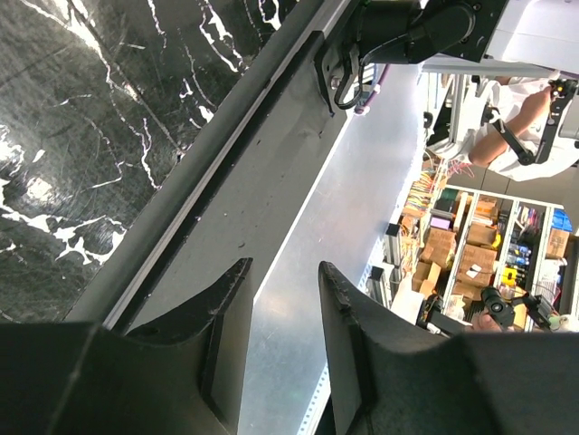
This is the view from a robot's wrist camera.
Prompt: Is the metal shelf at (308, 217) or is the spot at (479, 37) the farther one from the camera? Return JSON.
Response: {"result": "metal shelf at (308, 217)"}

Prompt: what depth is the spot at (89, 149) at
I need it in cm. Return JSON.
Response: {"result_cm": 18}

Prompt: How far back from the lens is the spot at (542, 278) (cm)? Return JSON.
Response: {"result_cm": 367}

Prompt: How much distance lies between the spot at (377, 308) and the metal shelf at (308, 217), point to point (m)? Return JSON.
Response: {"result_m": 0.32}

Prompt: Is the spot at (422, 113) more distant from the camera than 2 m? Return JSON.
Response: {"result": false}

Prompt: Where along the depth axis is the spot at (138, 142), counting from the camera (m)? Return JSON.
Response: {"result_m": 0.20}

